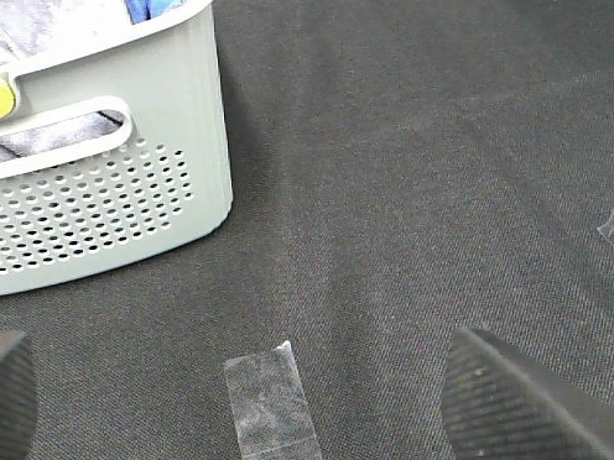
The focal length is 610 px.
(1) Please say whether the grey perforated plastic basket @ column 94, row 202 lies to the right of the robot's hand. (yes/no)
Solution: no
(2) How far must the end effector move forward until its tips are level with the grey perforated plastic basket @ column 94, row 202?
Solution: about 26.0 cm
